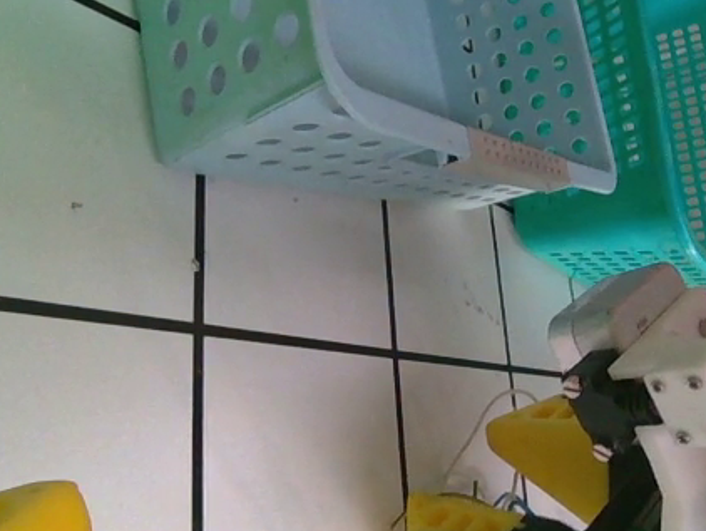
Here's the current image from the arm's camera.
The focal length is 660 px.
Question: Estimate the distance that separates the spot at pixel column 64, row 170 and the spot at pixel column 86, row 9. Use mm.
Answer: It comes to 56 mm.

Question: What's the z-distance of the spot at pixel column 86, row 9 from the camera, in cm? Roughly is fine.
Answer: It's about 21 cm away.

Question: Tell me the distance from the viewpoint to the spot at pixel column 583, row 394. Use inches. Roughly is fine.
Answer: 7 in.

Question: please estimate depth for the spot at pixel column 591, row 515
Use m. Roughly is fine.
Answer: 0.26 m, roughly.

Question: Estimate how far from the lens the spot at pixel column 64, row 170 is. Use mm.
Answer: Around 196 mm.

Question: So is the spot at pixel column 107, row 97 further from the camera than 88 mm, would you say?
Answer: yes

